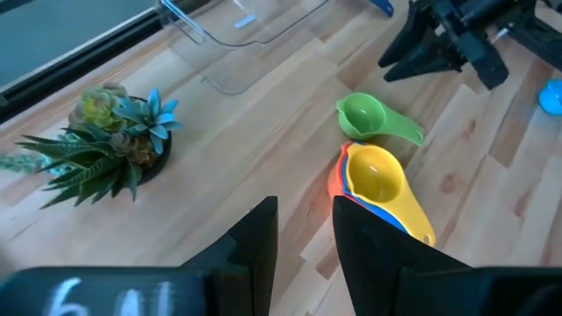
farther from lens, pixel x=71, y=24 or pixel x=176, y=170 ... Pixel x=71, y=24.
distance from camera to pixel x=303, y=182 ... 14.7 inches.
camera range to pixel x=480, y=233 ... 15.4 inches.
pixel x=536, y=75 camera depth ... 21.8 inches.
est. distance pixel x=176, y=170 to pixel x=104, y=247 ... 4.4 inches.
depth at pixel x=471, y=215 ... 15.8 inches.
spatial distance pixel x=71, y=24 to pixel x=303, y=182 ... 66.5 inches.
sensor-to-pixel x=104, y=247 distance ... 11.9 inches.
